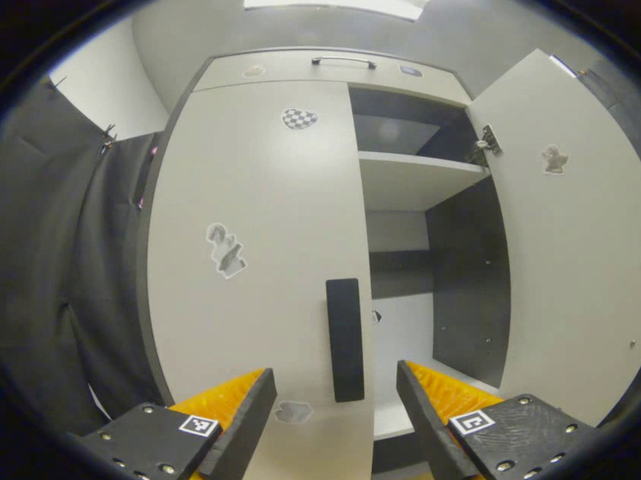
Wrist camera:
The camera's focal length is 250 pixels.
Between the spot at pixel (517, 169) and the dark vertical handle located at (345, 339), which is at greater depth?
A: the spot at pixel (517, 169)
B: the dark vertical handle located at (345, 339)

A

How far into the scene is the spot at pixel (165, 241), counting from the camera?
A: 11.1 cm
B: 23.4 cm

B

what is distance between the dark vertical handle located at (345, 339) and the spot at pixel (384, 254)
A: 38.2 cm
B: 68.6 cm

A

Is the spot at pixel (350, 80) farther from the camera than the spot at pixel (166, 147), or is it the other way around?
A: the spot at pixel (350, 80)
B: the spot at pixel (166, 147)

A

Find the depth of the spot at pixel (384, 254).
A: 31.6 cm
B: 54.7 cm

B

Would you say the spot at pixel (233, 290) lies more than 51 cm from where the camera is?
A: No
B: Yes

A

